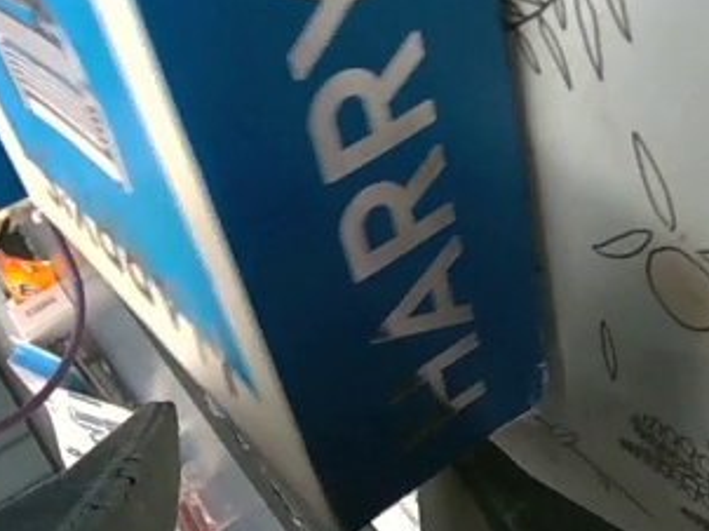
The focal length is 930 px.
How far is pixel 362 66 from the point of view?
0.264 ft

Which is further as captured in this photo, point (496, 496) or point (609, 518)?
point (609, 518)

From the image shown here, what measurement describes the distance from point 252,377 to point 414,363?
0.059 feet

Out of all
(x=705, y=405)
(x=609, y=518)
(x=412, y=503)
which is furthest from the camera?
(x=412, y=503)

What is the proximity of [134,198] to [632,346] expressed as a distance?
5.7 cm

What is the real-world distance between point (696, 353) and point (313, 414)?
0.128 ft

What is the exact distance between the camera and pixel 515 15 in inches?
3.55

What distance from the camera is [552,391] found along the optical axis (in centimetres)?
12.3

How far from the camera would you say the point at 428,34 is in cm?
8.3

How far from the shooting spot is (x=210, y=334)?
105 millimetres

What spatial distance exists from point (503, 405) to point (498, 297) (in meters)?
0.02

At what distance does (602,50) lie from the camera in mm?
83

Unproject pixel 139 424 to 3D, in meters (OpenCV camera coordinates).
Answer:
(-0.030, 0.022, 0.127)

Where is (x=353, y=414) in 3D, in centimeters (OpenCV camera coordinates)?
(0.0, 1.6, 10.0)

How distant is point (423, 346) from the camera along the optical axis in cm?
10.1

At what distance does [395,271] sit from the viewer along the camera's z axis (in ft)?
0.31

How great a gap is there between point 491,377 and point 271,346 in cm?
3.3

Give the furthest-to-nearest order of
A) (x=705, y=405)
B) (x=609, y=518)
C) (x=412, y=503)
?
(x=412, y=503), (x=609, y=518), (x=705, y=405)

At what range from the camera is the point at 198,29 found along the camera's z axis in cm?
7.1

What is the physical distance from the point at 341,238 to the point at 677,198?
0.03 meters

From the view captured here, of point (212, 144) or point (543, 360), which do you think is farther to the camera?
point (543, 360)

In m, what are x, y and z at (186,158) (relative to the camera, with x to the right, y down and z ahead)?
(-0.014, -0.009, 0.075)

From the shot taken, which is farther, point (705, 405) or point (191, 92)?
point (705, 405)
